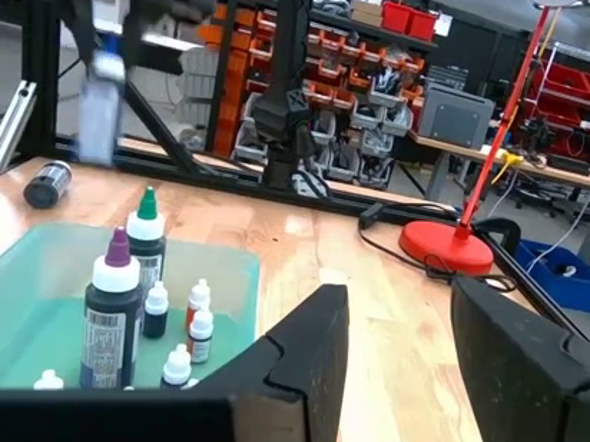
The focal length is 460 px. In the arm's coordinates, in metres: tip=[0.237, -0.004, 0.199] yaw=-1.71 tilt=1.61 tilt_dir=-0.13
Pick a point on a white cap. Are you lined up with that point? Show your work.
White cap: at (49, 376)
Where the gripper would land if it went straight down: below the picture
Gap right in the picture ≈ -0.155 m
Gap up in the picture ≈ 0.124 m
Picture right, in the arm's axes = (cos(yaw), sin(yaw)) = (cos(-1.71), sin(-1.71)) = (-0.139, -0.990)
Picture up, in the arm's axes = (-sin(yaw), cos(yaw)) = (0.990, -0.139)
Move = gap right * picture right + gap up * picture up = -0.155 * (-0.139, -0.990) + 0.124 * (0.990, -0.139) = (0.144, 0.136) m
Target = tip + move = (0.237, -0.004) + (0.144, 0.136) = (0.381, 0.132) m
Length of the move = sqrt(0.144^2 + 0.136^2) = 0.198 m
Lined up (within 0.02 m)? 0.198 >= 0.02, so no
